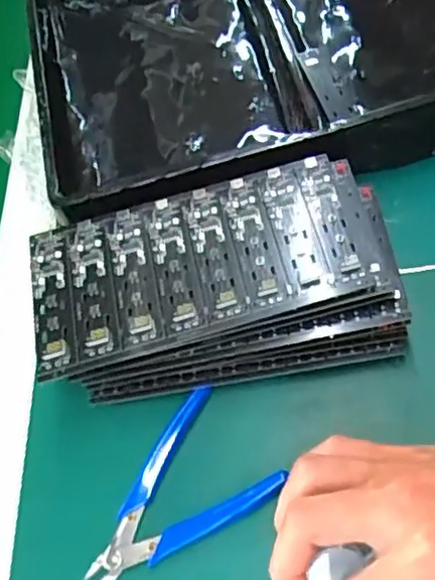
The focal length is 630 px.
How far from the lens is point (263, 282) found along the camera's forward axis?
0.374m

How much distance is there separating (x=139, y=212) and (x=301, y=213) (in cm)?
10.4

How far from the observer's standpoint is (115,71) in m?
0.518

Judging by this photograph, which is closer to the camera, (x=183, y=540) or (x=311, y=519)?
(x=311, y=519)

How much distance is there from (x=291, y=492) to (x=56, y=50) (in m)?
0.403

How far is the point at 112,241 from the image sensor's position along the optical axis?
409 mm

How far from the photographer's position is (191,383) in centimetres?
40.3

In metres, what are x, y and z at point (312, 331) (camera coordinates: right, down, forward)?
(0.058, 0.025, 0.380)

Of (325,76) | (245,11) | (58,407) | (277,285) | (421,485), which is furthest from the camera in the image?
(245,11)

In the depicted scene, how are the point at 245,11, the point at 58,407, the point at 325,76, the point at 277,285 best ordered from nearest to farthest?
the point at 277,285, the point at 58,407, the point at 325,76, the point at 245,11

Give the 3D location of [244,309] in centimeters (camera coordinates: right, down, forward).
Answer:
(1.6, 1.1, 36.8)

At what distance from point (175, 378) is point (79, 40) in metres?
0.311

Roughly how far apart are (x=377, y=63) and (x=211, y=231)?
0.199 meters

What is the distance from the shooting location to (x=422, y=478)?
0.908 feet

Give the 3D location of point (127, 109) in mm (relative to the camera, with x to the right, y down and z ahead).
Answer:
(-70, -143, 499)

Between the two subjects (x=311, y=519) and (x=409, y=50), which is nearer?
(x=311, y=519)

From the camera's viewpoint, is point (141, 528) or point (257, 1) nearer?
point (141, 528)

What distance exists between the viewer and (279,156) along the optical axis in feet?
1.348

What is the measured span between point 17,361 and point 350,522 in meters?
0.249

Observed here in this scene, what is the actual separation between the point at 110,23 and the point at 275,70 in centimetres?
16.2

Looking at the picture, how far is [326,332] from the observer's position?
37.9 centimetres

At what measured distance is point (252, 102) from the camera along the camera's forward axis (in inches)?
18.41

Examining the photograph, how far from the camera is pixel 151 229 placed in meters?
0.406
